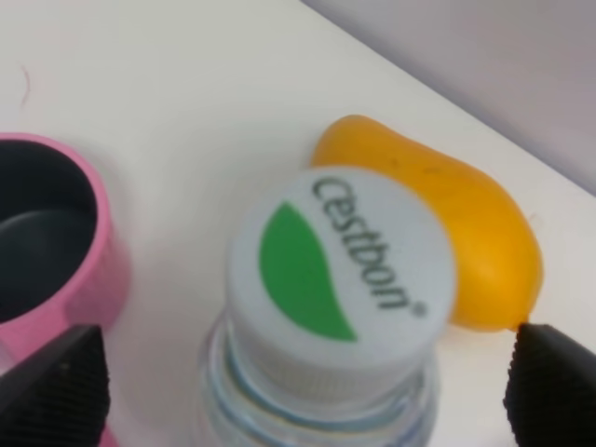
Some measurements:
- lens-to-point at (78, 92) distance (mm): 329
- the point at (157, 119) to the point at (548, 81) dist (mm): 213
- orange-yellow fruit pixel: (466, 234)
